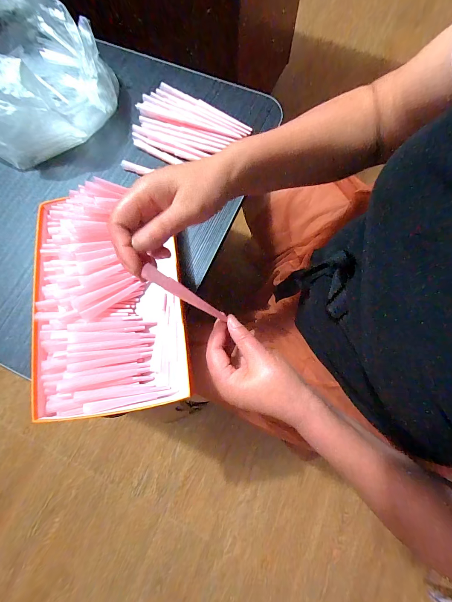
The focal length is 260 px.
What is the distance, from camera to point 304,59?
1.239 metres

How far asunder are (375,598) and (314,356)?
898 millimetres

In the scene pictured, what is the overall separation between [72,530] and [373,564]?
0.863 meters

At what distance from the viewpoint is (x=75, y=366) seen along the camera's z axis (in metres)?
0.319

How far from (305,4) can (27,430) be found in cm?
218.8

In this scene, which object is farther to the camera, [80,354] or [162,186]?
[80,354]

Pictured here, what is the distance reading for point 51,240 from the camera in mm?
373

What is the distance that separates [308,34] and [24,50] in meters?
1.453

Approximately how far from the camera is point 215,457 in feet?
2.636

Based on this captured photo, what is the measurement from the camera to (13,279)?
39.4 centimetres

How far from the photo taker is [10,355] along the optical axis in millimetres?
367

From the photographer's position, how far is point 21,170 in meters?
0.444

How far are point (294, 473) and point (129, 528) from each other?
50.1 centimetres

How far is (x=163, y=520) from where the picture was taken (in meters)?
0.766

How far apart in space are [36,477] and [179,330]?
83.6 cm

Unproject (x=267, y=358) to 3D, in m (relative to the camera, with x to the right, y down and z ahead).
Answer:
(0.043, 0.060, 0.276)

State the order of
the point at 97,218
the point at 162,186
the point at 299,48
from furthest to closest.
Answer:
the point at 299,48 → the point at 97,218 → the point at 162,186

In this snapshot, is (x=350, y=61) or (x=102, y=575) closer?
(x=102, y=575)

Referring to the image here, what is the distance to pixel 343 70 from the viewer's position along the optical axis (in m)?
1.299

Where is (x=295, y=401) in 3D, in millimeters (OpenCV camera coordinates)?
(68, 98, 258)

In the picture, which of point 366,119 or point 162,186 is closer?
point 162,186

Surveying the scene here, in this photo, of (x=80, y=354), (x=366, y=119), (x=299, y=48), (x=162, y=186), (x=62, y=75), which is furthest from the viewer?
(x=299, y=48)

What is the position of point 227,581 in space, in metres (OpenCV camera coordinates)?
(0.005, 0.797, 0.750)
